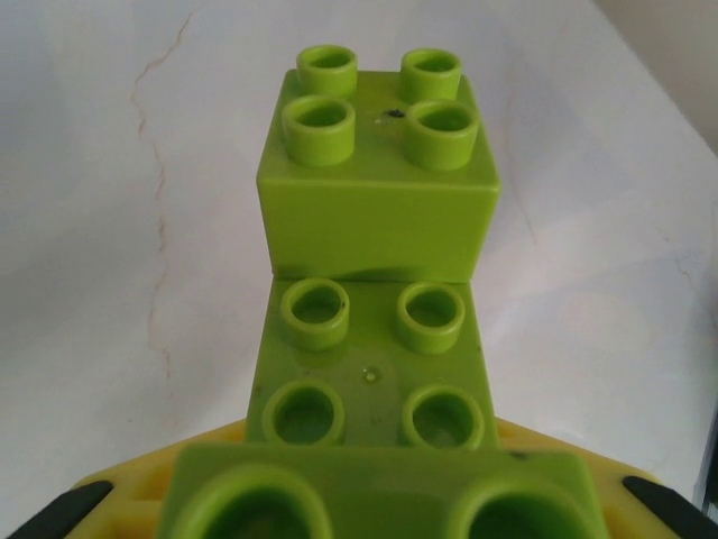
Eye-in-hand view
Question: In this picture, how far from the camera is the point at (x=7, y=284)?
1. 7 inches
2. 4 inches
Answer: 1

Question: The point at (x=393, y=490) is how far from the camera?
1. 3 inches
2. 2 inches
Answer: 2

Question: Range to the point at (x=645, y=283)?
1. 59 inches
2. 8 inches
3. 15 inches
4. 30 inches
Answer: 3

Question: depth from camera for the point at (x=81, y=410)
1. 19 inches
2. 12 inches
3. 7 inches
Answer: 3

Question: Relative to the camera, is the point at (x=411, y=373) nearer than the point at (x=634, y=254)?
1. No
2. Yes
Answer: 2

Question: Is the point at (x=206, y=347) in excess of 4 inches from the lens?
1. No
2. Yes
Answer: 2

